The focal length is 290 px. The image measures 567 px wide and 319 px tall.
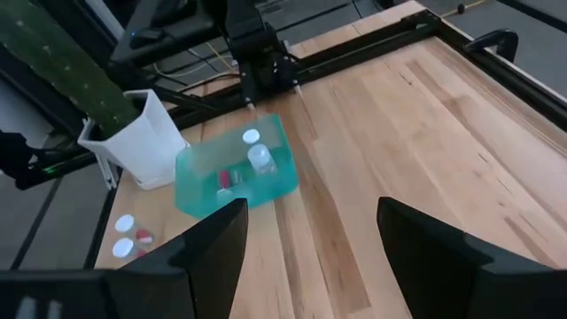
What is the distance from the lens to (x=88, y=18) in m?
2.47

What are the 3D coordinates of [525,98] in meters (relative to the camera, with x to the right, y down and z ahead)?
(0.347, -0.089, 0.417)

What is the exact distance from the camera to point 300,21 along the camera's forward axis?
262.3cm

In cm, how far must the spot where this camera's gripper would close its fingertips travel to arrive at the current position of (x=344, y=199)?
30.7

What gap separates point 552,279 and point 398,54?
61.7 centimetres

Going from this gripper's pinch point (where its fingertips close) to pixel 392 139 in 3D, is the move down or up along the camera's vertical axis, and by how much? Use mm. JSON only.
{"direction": "up", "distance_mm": 50}

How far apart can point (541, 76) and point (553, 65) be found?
0.11 m

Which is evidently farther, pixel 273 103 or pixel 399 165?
pixel 273 103

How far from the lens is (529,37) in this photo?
1681mm

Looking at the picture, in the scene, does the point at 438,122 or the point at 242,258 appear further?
the point at 438,122

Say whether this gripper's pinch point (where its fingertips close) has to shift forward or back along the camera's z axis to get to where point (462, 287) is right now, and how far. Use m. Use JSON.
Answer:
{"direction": "back", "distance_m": 0.047}

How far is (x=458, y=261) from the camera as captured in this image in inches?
2.45

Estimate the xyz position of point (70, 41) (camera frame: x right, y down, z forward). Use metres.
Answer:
(-0.311, -0.168, 0.403)

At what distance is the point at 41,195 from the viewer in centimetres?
216.1

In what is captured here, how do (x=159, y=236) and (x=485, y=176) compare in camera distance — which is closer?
(x=485, y=176)

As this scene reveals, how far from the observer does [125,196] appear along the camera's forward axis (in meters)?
0.55

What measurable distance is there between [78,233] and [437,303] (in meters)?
2.21

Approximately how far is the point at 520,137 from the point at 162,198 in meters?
0.57

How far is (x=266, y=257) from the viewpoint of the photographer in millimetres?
384

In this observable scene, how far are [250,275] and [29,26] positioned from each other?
426 mm

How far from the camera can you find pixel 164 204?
504 millimetres

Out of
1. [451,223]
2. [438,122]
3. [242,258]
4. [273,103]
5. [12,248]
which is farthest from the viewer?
[12,248]

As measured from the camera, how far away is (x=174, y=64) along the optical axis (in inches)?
104.70

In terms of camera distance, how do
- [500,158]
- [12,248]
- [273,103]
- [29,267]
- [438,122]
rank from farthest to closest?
[12,248] → [29,267] → [273,103] → [438,122] → [500,158]

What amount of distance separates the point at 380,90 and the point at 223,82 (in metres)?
0.38

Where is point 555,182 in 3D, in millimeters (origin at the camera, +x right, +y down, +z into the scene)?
(315, 28, 337)

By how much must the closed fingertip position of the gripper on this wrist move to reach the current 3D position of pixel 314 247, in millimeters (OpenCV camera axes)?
(23, 96, 264)
